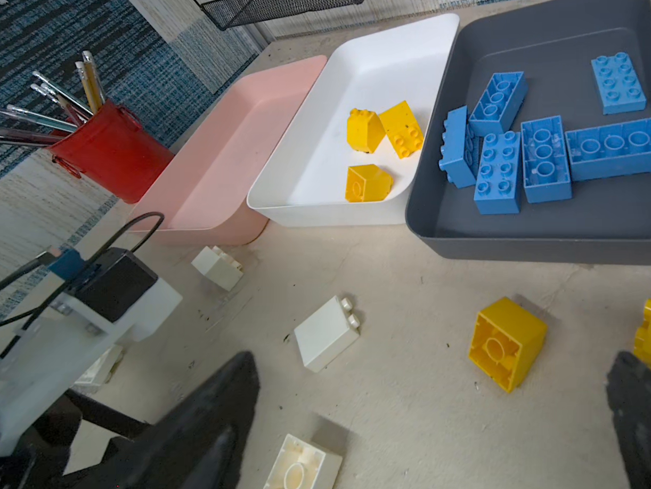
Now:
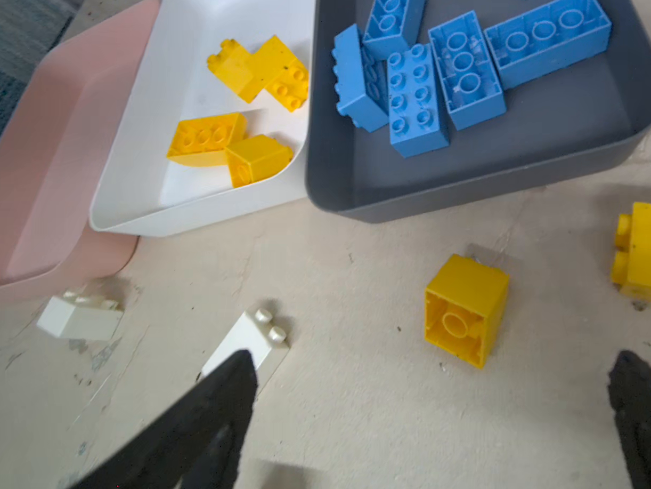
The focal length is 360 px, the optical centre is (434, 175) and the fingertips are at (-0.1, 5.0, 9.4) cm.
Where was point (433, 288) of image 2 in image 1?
[484, 313]
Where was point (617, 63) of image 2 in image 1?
out of view
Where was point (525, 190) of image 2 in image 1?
[575, 263]
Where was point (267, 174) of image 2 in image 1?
[374, 197]
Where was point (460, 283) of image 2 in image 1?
[506, 316]
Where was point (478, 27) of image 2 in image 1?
[561, 129]
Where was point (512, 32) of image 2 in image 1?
[588, 138]
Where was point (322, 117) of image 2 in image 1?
[426, 167]
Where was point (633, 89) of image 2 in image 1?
out of view
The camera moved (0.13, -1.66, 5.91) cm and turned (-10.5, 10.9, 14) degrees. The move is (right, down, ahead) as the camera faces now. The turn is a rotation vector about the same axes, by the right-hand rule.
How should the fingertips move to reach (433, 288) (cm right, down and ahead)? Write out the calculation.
Same point in image 1: (484, 313)
Lens distortion: small
With the camera's turn undone = (484, 313) rotated by (10.5, -10.9, -14) degrees = (437, 234)
Shift in y = 234 - 288 = -54 px
Pixels from centre = 234 - 175 = 59 px
Depth = (focal length · move down - pixels from centre · move ahead) / shift = (360 · (-1.66) - 59 · 5.91) / (-54) = (-597.6 - 348.69) / (-54) = -946.29 / (-54) = 17.5 cm
Right of the camera ≈ -0.1 cm
Down from the camera ≈ 5.1 cm
From the fingertips = (right, down, depth) - fingertips = (-0.1, 5.1, 17.5) - (-0.1, 5.0, 9.4) = (0.0, 0.1, 8.1) cm
Would the fingertips close on that exact spot? no
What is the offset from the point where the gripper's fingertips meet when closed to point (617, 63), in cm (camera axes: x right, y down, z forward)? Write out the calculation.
Same point in image 1: out of view, so can't triangulate
Estimated depth ≈ 19.9 cm
Right of the camera ≈ 10.1 cm
Down from the camera ≈ -5.8 cm
From the fingertips = (right, down, depth) - fingertips = (10.1, -5.8, 19.9) - (-0.1, 5.0, 9.4) = (10.2, -10.8, 10.5) cm
Would the fingertips close on that exact spot? no
